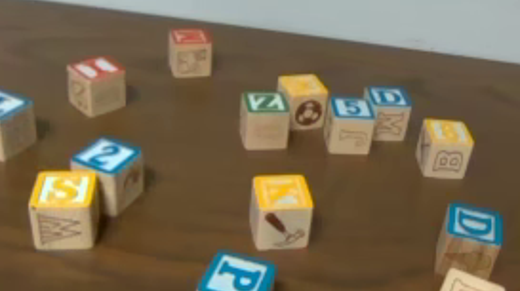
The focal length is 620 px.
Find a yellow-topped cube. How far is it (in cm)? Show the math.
Pixel: (65, 189)
Endpoints: (63, 172), (63, 248)
Apparent span = 248 - 172 = 76 px
Actual span: about 4.0 cm
Distance = focal length * actual span / apparent span = 620 * 4.0 / 76 = 32.6 cm
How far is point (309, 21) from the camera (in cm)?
60.8
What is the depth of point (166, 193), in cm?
38.0
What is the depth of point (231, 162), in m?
0.417
